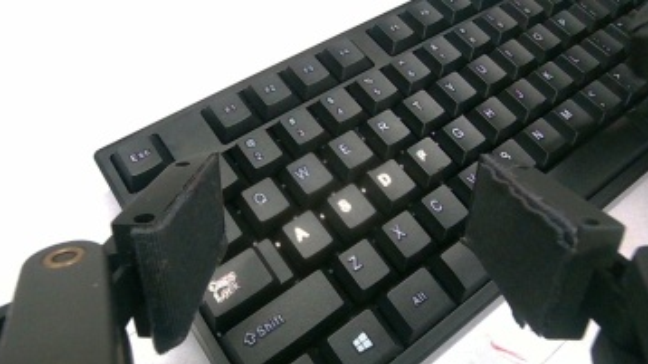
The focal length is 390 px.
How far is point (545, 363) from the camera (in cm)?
13.8
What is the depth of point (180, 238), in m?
0.08
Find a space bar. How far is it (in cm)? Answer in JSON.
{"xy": [598, 160], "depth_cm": 15.6}
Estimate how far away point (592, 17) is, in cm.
18.9
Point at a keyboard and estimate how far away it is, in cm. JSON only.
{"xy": [350, 134], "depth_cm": 15.1}
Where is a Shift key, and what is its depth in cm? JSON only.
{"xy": [268, 337], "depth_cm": 11.9}
